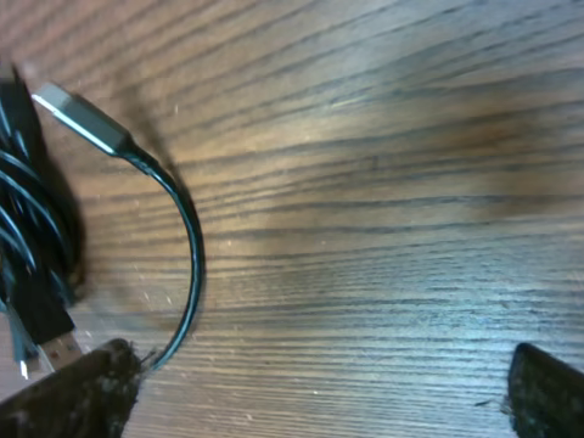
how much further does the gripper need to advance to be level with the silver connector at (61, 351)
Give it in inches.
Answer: 2.3
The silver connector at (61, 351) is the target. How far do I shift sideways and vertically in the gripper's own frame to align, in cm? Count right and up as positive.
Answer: -11.8, -5.3
